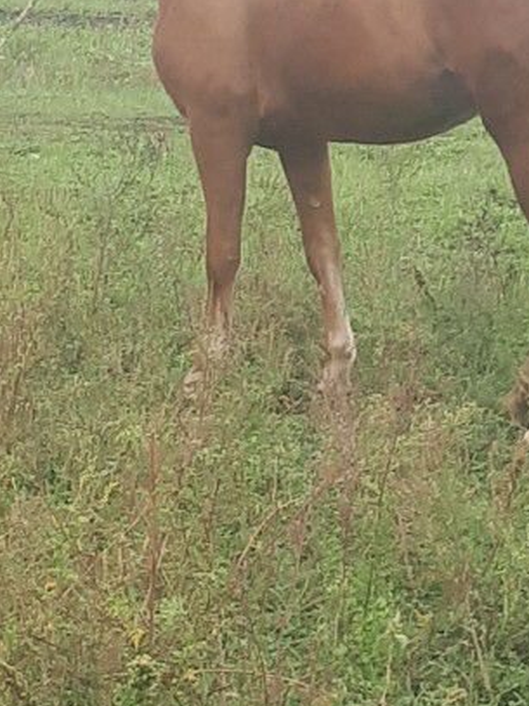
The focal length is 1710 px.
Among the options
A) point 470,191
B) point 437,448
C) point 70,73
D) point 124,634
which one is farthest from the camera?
point 70,73

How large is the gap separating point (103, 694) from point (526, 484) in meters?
1.62

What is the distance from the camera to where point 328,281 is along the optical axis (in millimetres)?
5962

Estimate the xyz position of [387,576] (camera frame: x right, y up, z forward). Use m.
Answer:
(0.28, -0.51, 3.99)

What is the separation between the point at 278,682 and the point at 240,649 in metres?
0.37

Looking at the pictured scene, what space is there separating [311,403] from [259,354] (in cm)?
65

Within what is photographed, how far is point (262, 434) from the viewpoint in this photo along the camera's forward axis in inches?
199

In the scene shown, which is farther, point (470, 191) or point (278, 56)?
point (470, 191)

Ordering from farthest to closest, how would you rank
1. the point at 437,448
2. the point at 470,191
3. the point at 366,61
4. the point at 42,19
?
the point at 42,19 > the point at 470,191 > the point at 366,61 > the point at 437,448

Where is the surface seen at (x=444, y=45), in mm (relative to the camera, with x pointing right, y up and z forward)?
(575, 979, 5401)

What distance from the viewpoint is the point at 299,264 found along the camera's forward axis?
6.85m

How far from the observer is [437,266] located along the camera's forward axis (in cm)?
701

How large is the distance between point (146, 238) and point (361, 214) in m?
1.27

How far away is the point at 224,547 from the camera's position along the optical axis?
13.5ft

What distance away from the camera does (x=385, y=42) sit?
550cm

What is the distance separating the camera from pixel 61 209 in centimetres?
776

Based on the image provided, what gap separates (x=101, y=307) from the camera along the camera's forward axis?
5.99m

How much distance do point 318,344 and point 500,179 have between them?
3619mm

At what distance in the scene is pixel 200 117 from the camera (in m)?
5.96

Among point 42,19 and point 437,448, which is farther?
point 42,19

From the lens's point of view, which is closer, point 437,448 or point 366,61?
point 437,448

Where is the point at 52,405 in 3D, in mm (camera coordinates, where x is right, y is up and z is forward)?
(-611, -148, 4994)

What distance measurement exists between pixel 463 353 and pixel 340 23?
4.05 feet
